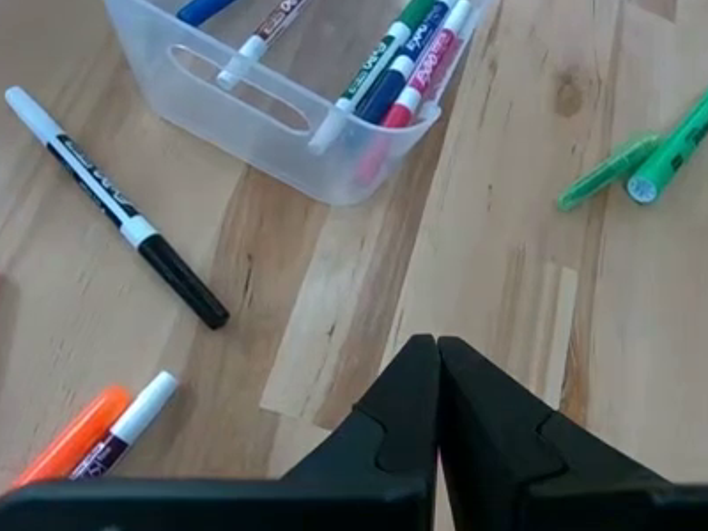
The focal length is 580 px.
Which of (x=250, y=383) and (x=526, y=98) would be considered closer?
(x=250, y=383)

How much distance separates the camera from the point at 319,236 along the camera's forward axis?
0.27 m

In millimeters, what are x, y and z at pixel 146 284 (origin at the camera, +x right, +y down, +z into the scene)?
(-86, 8, 244)

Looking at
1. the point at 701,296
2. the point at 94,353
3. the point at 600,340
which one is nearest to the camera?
the point at 94,353

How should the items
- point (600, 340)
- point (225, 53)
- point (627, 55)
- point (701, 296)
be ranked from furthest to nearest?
point (627, 55) > point (701, 296) > point (600, 340) > point (225, 53)

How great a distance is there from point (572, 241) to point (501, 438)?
25.2cm

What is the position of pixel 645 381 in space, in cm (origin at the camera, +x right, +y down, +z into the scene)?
(14.6, 5.8, 27.6)

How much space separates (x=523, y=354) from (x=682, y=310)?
101 millimetres

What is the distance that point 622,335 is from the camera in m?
0.28

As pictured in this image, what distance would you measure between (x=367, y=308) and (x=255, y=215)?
66mm

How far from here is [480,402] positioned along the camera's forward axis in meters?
0.08

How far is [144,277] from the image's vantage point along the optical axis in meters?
0.24

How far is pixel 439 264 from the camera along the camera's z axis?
27.5 centimetres

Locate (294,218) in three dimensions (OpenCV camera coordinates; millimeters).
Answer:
(-27, -22, 268)

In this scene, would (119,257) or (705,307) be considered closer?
(119,257)

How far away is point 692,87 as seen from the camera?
1.168ft

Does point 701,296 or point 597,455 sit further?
point 701,296

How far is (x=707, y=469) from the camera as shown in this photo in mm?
267

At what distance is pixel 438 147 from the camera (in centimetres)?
29.8

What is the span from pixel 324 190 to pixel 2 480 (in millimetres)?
165

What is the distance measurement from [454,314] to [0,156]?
0.21m

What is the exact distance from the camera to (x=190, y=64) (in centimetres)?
22.1

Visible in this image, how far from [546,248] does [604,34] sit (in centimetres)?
16.4
